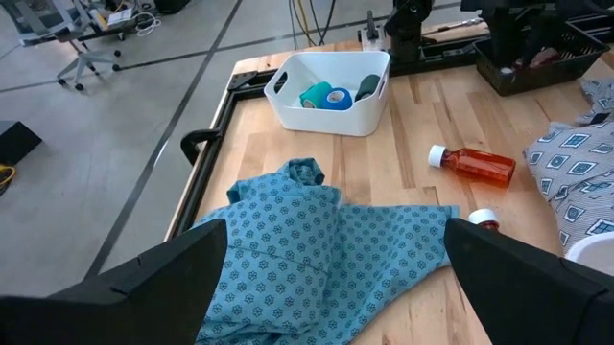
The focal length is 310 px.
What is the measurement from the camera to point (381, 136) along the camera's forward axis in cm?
50.2

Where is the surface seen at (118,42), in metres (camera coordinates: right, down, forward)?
(-2.235, -1.556, 3.595)

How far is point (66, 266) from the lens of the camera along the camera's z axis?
1562 millimetres

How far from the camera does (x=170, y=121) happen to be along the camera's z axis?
223.9 cm

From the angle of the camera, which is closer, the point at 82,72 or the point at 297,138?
the point at 297,138

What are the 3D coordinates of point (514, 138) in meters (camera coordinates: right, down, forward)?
(0.292, -0.053, 0.439)

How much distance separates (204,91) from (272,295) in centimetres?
237.3

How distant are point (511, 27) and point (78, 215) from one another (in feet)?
7.147

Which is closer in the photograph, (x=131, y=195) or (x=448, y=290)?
(x=448, y=290)

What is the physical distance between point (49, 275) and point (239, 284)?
5.900 ft

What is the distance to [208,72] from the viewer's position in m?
2.601

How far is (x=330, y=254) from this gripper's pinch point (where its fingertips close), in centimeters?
24.9

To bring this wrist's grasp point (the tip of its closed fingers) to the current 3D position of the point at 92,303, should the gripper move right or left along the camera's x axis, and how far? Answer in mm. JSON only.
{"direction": "left", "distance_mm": 46}

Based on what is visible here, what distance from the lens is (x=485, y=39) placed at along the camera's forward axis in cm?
53.0

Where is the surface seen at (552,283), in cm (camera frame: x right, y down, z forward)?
(5.1, 2.3, 6.5)

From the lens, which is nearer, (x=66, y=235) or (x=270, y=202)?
(x=270, y=202)

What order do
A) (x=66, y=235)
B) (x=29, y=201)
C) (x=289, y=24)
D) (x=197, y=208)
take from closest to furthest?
(x=197, y=208), (x=66, y=235), (x=29, y=201), (x=289, y=24)

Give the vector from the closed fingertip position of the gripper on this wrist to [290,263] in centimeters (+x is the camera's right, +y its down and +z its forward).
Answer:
(-3.0, 7.2, 21.3)

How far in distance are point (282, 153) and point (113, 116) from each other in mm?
2518

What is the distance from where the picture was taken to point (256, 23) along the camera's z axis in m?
3.072

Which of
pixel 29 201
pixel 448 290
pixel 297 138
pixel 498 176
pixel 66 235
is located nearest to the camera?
pixel 448 290

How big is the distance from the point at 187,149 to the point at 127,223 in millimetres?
1365

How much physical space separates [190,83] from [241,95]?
7.047ft

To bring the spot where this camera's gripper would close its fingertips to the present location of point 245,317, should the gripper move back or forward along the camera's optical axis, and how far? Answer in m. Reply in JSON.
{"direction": "forward", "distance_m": 0.195}

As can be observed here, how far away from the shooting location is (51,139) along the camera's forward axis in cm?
245.3

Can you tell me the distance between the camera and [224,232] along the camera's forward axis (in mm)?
107

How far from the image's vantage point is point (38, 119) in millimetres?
2746
